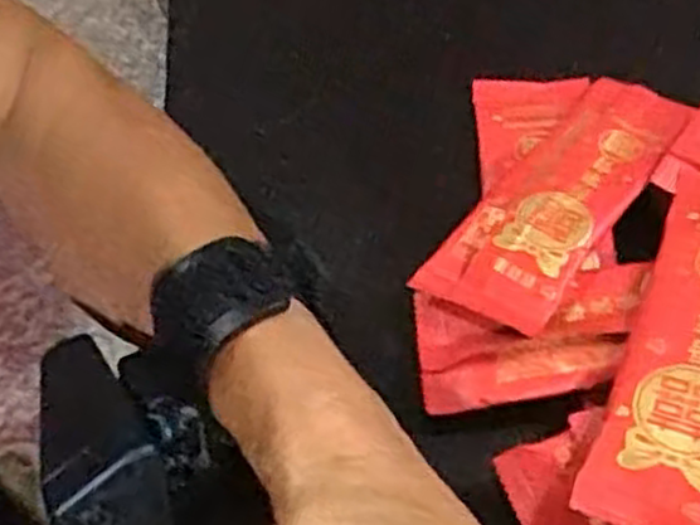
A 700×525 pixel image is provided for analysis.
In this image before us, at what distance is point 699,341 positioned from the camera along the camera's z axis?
29.5 centimetres

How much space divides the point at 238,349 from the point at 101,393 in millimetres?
45

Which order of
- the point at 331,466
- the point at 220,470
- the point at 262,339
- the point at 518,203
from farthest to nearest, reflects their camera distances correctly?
the point at 518,203, the point at 220,470, the point at 262,339, the point at 331,466

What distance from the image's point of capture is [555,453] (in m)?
0.291

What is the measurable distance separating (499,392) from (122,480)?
0.119 metres

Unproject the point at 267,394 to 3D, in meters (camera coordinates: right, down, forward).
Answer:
(-0.021, 0.034, 0.250)

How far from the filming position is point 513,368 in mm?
313

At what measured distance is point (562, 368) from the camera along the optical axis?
0.310 metres

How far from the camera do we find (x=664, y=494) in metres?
0.270

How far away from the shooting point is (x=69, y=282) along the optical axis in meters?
0.330

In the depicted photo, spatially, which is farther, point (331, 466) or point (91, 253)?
point (91, 253)

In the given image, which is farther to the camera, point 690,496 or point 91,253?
point 91,253

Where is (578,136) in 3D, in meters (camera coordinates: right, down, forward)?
(0.091, -0.050, 0.373)

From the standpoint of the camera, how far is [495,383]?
31.0 centimetres

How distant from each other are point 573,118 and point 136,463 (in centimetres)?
22.0

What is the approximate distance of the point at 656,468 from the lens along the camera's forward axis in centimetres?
27.4

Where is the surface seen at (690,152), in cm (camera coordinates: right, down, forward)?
(12.7, -4.1, 34.7)

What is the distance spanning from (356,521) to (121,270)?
128 millimetres

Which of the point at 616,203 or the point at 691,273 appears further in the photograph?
the point at 616,203

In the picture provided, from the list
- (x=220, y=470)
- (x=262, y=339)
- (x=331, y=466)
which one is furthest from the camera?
(x=220, y=470)

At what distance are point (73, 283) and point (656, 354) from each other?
19.1 cm

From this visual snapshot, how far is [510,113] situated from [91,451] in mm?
212

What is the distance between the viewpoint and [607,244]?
34.1 centimetres
